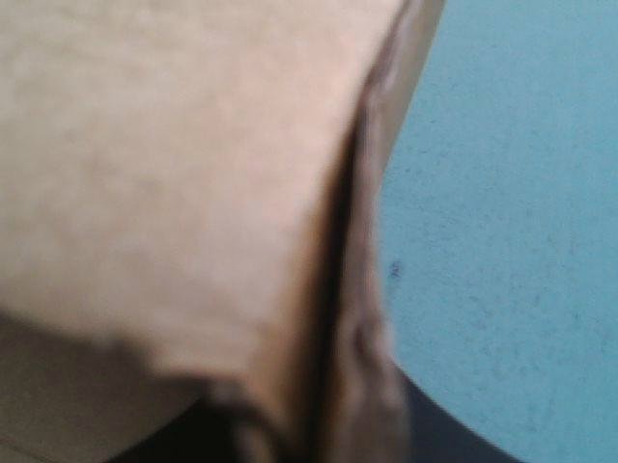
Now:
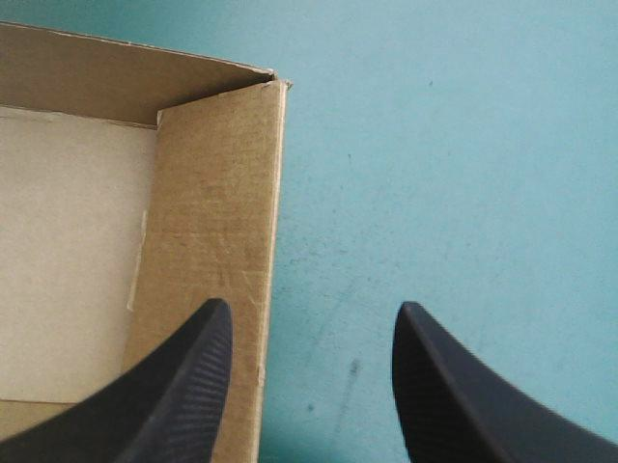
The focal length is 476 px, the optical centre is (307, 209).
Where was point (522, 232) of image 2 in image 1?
[609, 122]
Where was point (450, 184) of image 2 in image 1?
[506, 73]
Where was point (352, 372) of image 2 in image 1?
[393, 275]
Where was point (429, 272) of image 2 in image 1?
[490, 163]
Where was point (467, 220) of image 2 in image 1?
[534, 108]
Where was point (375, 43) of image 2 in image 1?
out of view
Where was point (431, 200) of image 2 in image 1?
[483, 88]
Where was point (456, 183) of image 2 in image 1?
[513, 72]
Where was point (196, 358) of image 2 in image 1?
on the gripper
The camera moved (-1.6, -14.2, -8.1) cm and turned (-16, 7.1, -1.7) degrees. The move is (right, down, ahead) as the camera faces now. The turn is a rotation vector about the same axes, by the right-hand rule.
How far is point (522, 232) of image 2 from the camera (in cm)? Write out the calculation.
Match in image 1: (609, 122)
Lens distortion: small
With the camera's turn undone = (609, 122) rotated by (16, -7.1, 1.7) degrees = (559, -6)
Shift in y = -6 - 232 = -238 px
Pixels from centre = -6 - 209 = -215 px
Depth = (focal length × move down - pixels from centre × move ahead) / shift = (476 × (-14.2) - (-215) × (-8.1)) / (-238) = (-6759.2 - 1741.5) / (-238) = -8500.7 / (-238) = 35.7 cm
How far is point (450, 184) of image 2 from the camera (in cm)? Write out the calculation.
Match in image 1: (506, 73)
Lens distortion: small
With the camera's turn undone = (506, 73) rotated by (16, -7.1, 1.7) degrees = (466, -71)
Shift in y = -71 - 184 = -255 px
Pixels from centre = -71 - 209 = -280 px
Depth = (focal length × move down - pixels from centre × move ahead) / shift = (476 × (-14.2) - (-280) × (-8.1)) / (-255) = (-6759.2 - 2268) / (-255) = -9027.2 / (-255) = 35.4 cm
